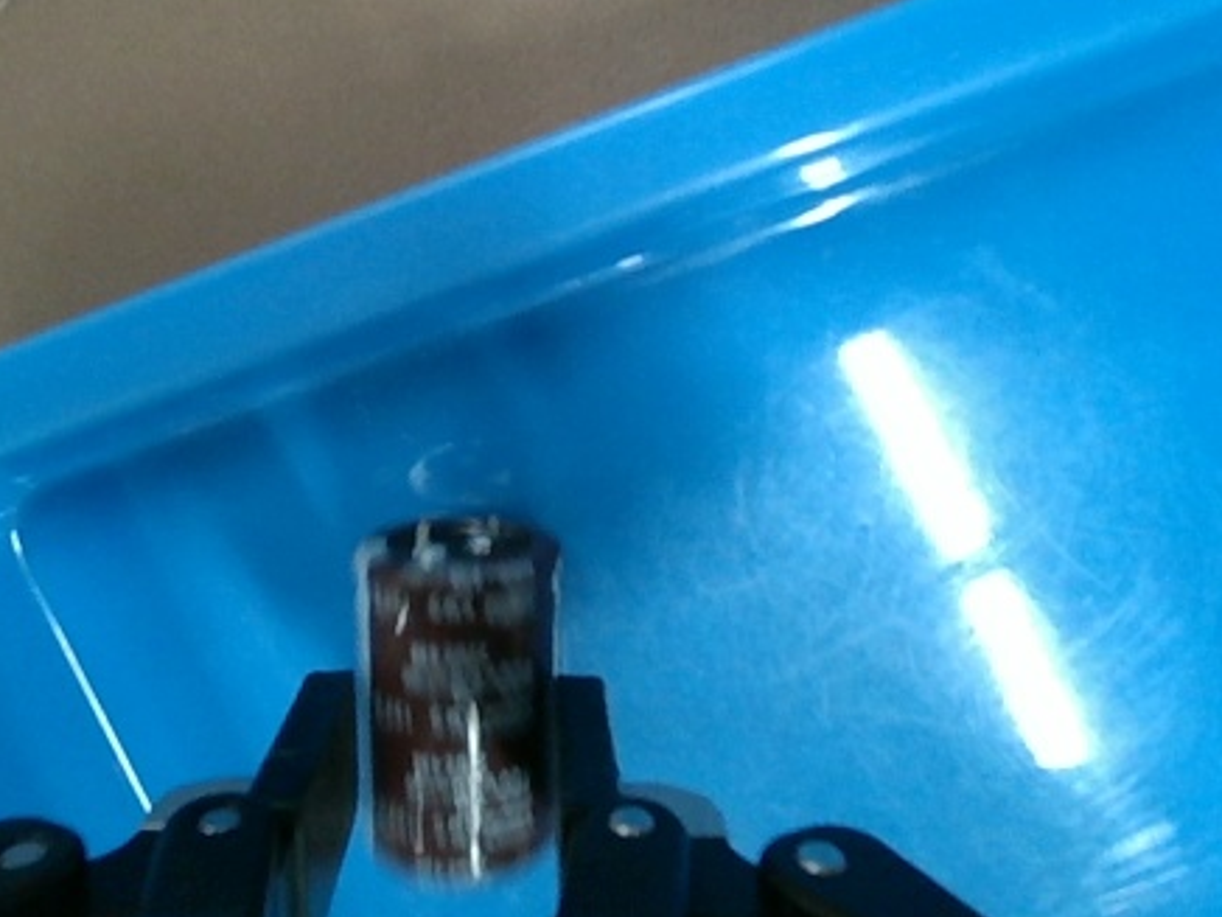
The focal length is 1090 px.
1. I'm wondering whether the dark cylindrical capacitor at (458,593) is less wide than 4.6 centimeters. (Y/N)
Y.
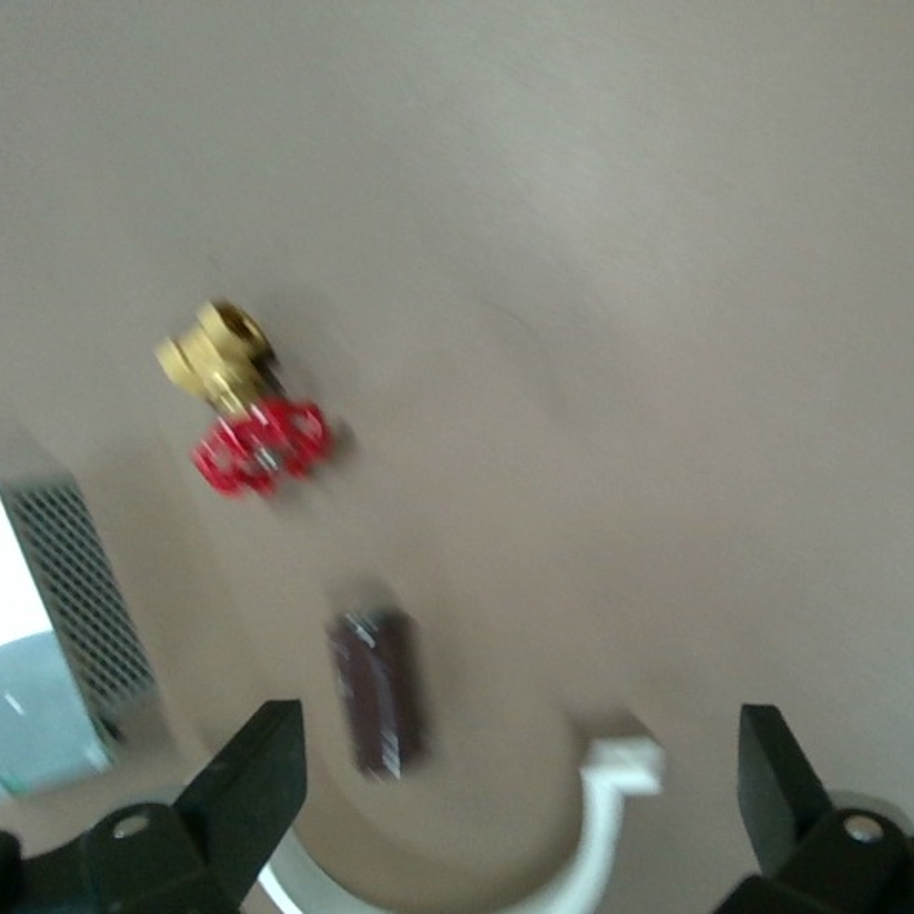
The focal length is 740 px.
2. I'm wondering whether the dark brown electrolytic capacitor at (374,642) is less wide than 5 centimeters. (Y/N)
Y.
